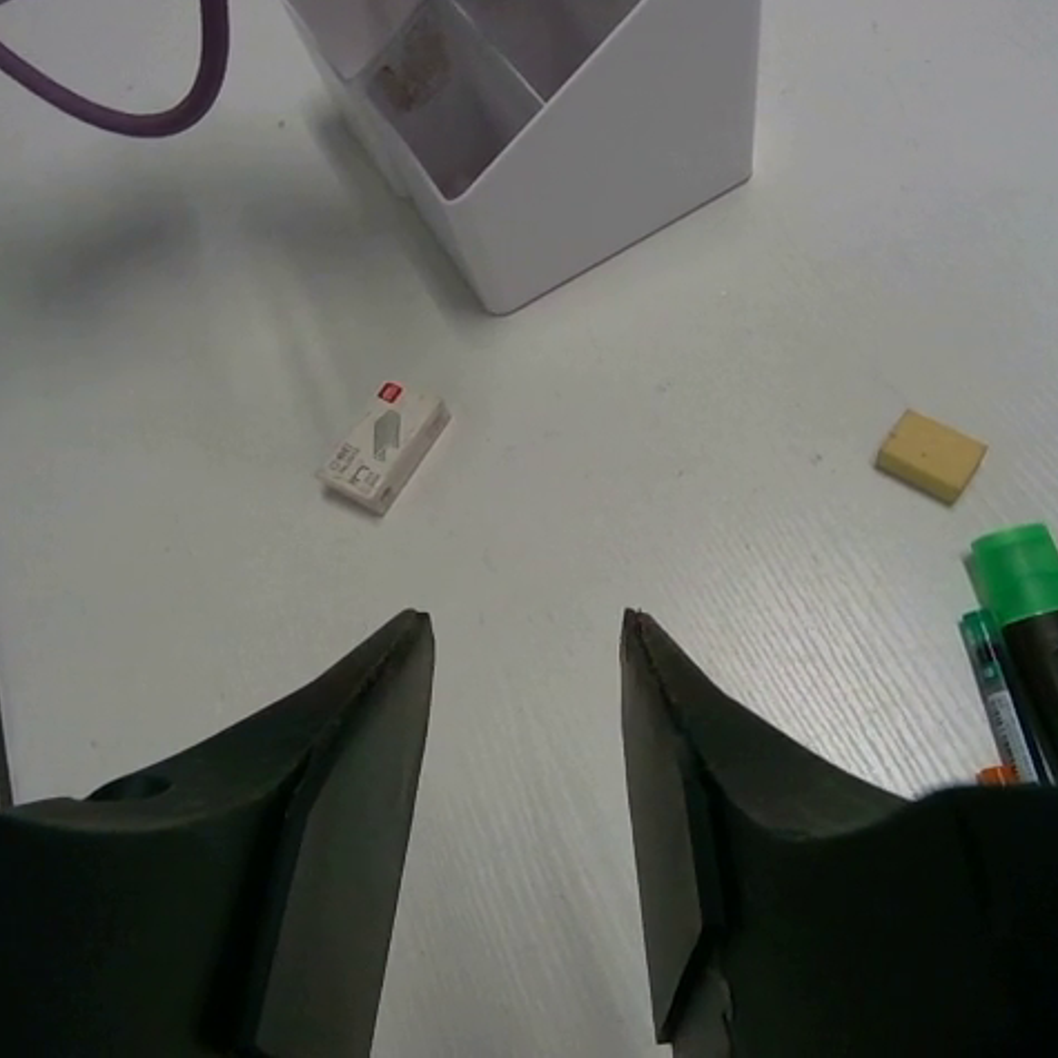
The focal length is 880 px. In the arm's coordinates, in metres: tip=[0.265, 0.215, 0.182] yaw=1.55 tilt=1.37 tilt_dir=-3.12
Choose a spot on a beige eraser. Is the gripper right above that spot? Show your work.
Beige eraser: pixel (934, 457)
Spot straight below the gripper: (625, 808)
Error right in the image ≈ 0.118 m
Error up in the image ≈ 0.119 m
Image right, in the arm's axes = (cos(yaw), sin(yaw)) = (cos(1.55), sin(1.55)) = (0.021, 1.000)
Image up, in the arm's axes = (-sin(yaw), cos(yaw)) = (-1.000, 0.021)
Move = error right · image right + error up · image up = 0.118 · (0.021, 1.000) + 0.119 · (-1.000, 0.021) = (-0.117, 0.120) m
Goal = tip + move = (0.265, 0.215) + (-0.117, 0.120) = (0.148, 0.335) m
Distance to move = √((-0.117)² + 0.120²) = 0.168 m
Lined up (within 0.02 m)? 0.168 ≥ 0.02, so no
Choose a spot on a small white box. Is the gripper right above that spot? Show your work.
Small white box: pixel (379, 455)
Spot straight below the gripper: (625, 808)
Error right in the image ≈ -0.096 m
Error up in the image ≈ 0.139 m
Image right, in the arm's axes = (cos(yaw), sin(yaw)) = (cos(1.55), sin(1.55)) = (0.021, 1.000)
Image up, in the arm's axes = (-sin(yaw), cos(yaw)) = (-1.000, 0.021)
Move = error right · image right + error up · image up = -0.096 · (0.021, 1.000) + 0.139 · (-1.000, 0.021) = (-0.141, -0.093) m
Goal = tip + move = (0.265, 0.215) + (-0.141, -0.093) = (0.124, 0.122) m
Distance to move = √((-0.141)² + (-0.093)²) = 0.169 m
Lined up (within 0.02 m)? 0.169 ≥ 0.02, so no
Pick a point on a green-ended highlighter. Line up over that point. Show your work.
Green-ended highlighter: pixel (1030, 595)
Spot straight below the gripper: (625, 808)
Error right in the image ≈ 0.138 m
Error up in the image ≈ 0.062 m
Image right, in the arm's axes = (cos(yaw), sin(yaw)) = (cos(1.55), sin(1.55)) = (0.021, 1.000)
Image up, in the arm's axes = (-sin(yaw), cos(yaw)) = (-1.000, 0.021)
Move = error right · image right + error up · image up = 0.138 · (0.021, 1.000) + 0.062 · (-1.000, 0.021) = (-0.059, 0.139) m
Goal = tip + move = (0.265, 0.215) + (-0.059, 0.139) = (0.206, 0.354) m
Distance to move = √((-0.059)² + 0.139²) = 0.151 m
Already lined up (within 0.02 m)? 0.151 ≥ 0.02, so no
